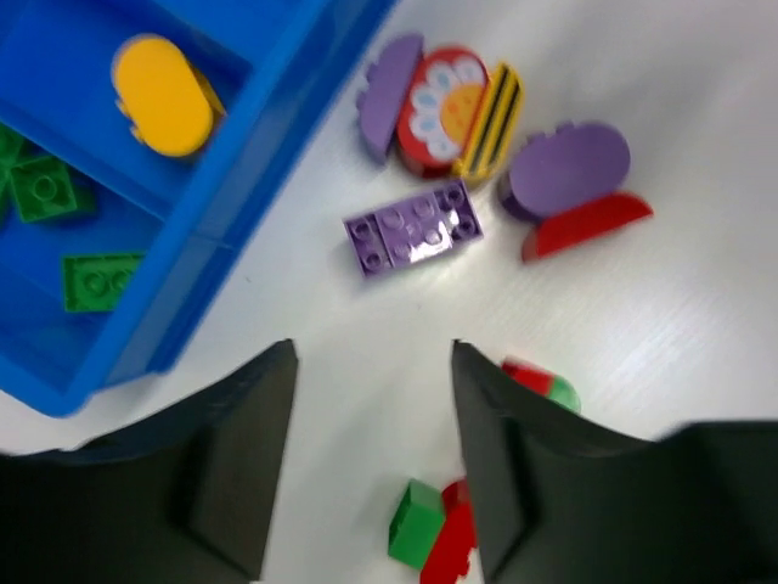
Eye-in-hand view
- The purple lego at pixel x=415, y=230 sits on which side of the fingers, left or right?
- right
- If the end effector travels 56 millimetres straight along where it's pointed, does it stop short of the blue tray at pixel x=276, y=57?
- yes
- How far sideways must you move the gripper to be aligned with the small green brick at pixel x=417, y=523? Measure in millimeters. Roughly is fine. Don't use digits.
- right by nineteen millimetres
- The blue tray, relative to the gripper: left side or right side?
- left
